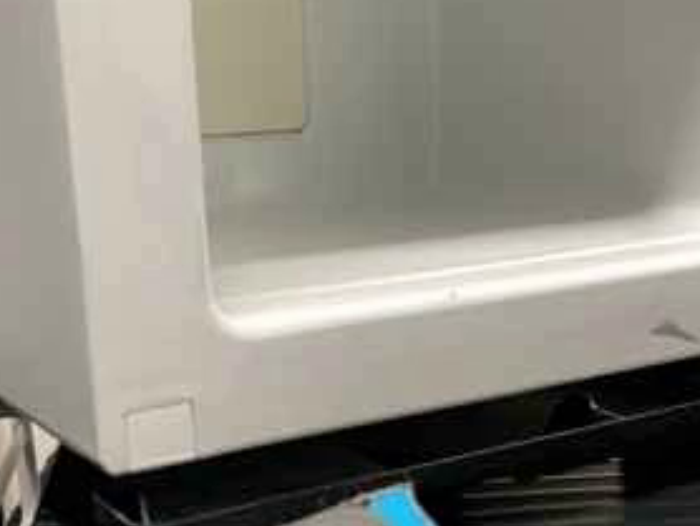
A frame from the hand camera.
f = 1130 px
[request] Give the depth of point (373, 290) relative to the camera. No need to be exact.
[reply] 34 centimeters
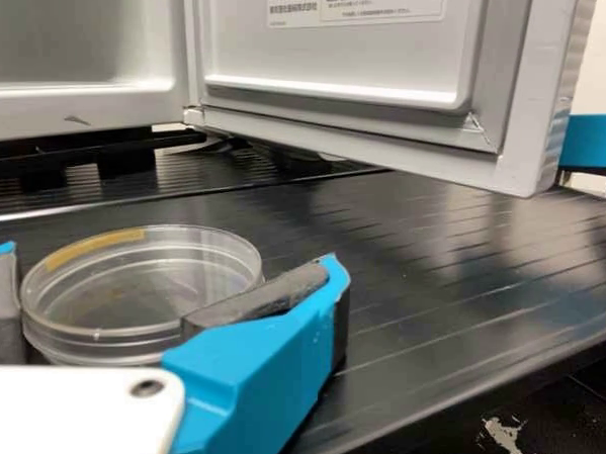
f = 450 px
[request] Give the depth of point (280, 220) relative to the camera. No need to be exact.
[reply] 31 centimeters
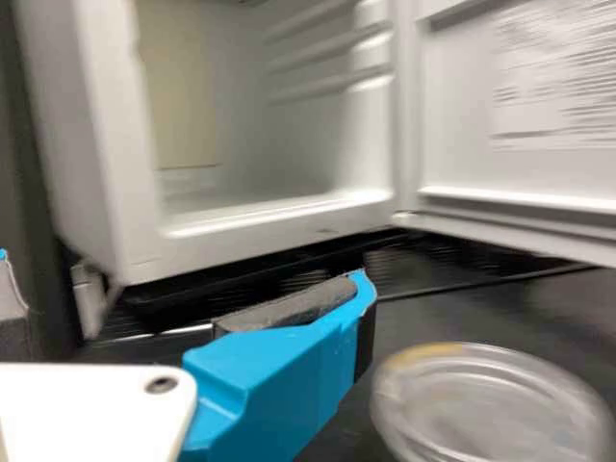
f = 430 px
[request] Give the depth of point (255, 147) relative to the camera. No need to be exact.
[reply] 71 centimeters
